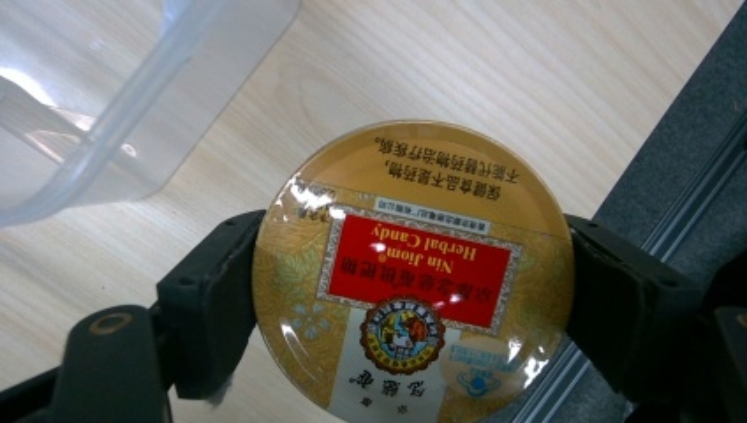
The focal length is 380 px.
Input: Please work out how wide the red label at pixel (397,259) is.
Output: 12 millimetres
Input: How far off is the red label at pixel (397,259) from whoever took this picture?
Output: 70 millimetres
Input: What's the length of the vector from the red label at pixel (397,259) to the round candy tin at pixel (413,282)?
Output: 5 millimetres
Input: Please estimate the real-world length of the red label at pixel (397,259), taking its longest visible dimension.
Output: 31 millimetres
